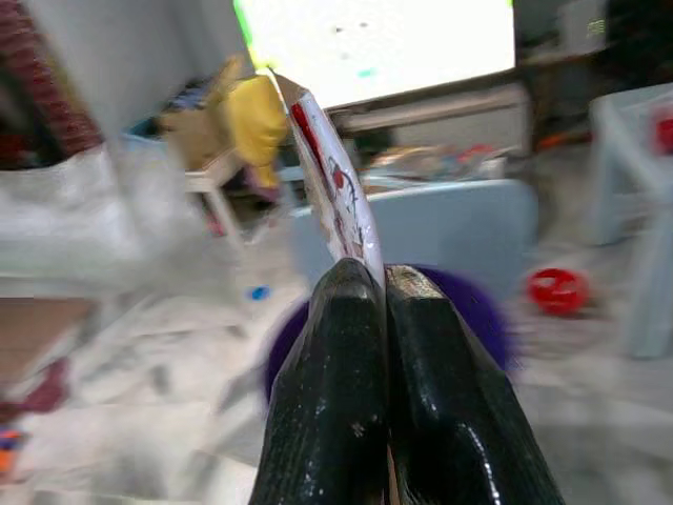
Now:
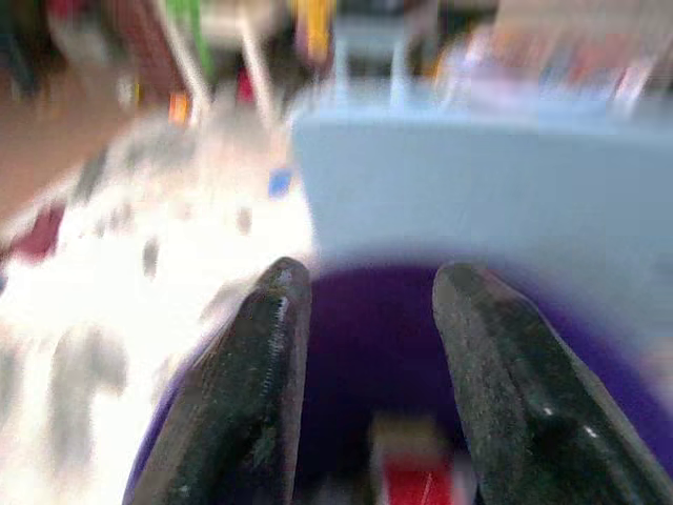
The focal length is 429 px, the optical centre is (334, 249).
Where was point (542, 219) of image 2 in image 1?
[423, 240]
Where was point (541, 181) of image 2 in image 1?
[415, 220]
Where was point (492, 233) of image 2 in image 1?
[402, 255]
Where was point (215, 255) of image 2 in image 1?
[217, 360]
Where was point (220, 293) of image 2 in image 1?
[229, 388]
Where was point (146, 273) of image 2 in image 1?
[160, 390]
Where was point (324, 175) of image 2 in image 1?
[303, 248]
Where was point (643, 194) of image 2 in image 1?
[461, 214]
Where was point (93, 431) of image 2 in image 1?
out of view
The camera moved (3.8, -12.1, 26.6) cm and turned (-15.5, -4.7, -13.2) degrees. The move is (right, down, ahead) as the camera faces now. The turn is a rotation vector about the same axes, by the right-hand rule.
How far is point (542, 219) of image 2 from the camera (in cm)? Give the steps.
Same point in image 1: (423, 240)
Lens distortion: small
With the camera's turn undone = (423, 240) rotated by (15.5, 4.7, 13.2) degrees = (478, 146)
Disparity in y = 146 - 219 = -73 px
Pixels from centre = 146 - 249 = -103 px
Depth = (focal length * move down - pixels from centre * move ahead) / disparity = (429 * (-12.1) - (-103) * 26.6) / (-73) = (-5190.9 - (-2739.8)) / (-73) = -2451.1 / (-73) = 33.6 cm
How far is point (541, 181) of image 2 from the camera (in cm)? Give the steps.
Same point in image 1: (415, 220)
Lens distortion: small
With the camera's turn undone = (415, 220) rotated by (15.5, 4.7, 13.2) degrees = (476, 123)
Disparity in x = 476 - 541 = -65 px
Pixels from centre = 476 - 334 = 142 px
Depth = (focal length * move right - pixels from centre * move ahead) / disparity = (429 * 3.8 - 142 * 26.6) / (-65) = (1630.2 - 3777.2) / (-65) = -2147 / (-65) = 33.0 cm
